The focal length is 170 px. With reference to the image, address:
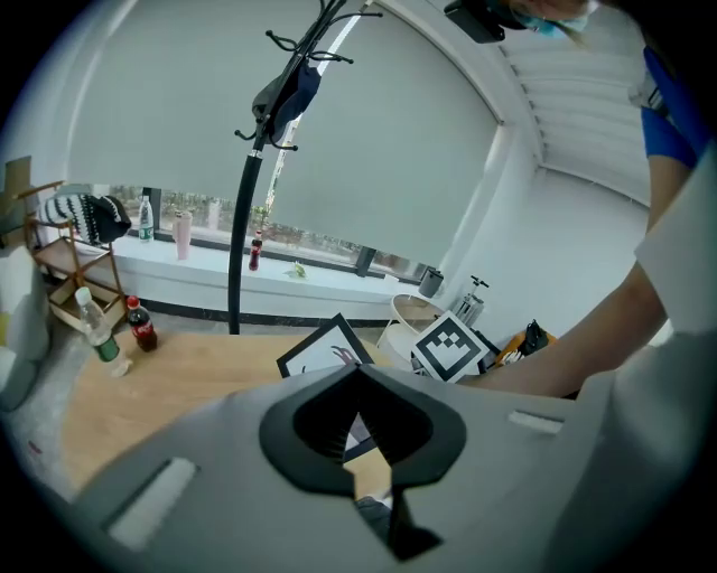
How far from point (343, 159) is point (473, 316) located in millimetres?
2218

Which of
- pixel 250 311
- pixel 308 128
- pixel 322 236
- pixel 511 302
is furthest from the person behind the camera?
pixel 511 302

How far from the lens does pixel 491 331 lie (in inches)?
84.20

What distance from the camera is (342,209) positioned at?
114.8cm

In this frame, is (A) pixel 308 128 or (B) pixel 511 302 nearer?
(A) pixel 308 128

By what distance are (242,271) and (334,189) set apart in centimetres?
79.4

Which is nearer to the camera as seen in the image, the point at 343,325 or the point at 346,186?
the point at 343,325

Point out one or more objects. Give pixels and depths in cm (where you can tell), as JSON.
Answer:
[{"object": "window ledge", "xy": [165, 251]}, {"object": "table", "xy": [168, 379]}, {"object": "black coat stand", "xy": [240, 225], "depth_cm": 50.0}]

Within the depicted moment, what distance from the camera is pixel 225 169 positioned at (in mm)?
730

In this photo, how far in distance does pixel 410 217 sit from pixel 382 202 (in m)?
0.33

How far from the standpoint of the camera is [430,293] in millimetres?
1788

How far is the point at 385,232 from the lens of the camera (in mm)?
1379

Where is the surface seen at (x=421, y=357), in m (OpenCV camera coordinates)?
(0.068, 0.084, 0.166)

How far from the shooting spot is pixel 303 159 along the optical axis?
34.88 inches

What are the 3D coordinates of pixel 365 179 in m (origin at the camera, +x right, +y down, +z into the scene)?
(0.053, -0.717, 1.097)

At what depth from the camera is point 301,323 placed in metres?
1.25

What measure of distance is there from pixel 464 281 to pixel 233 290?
225.6 cm

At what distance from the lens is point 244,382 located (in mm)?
346
